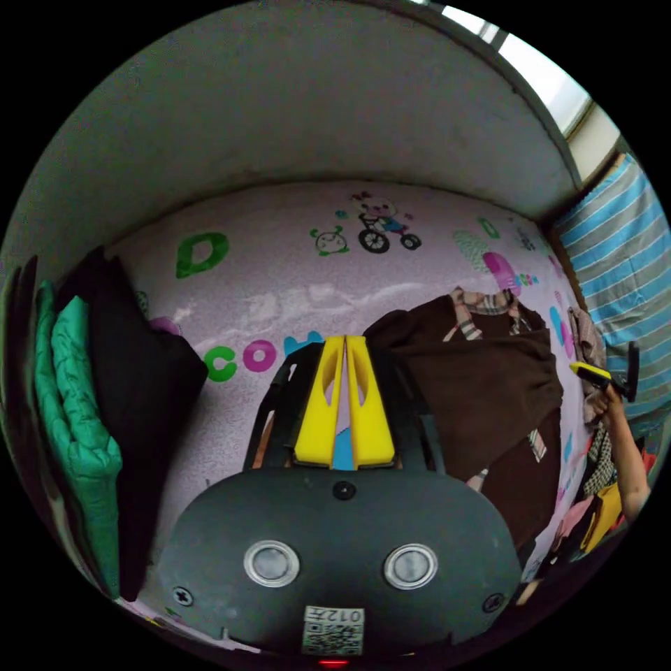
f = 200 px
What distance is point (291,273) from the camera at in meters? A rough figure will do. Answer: 0.26
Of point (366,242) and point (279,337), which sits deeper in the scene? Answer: point (366,242)
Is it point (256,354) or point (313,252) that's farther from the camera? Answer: point (313,252)
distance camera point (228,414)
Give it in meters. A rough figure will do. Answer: 0.20
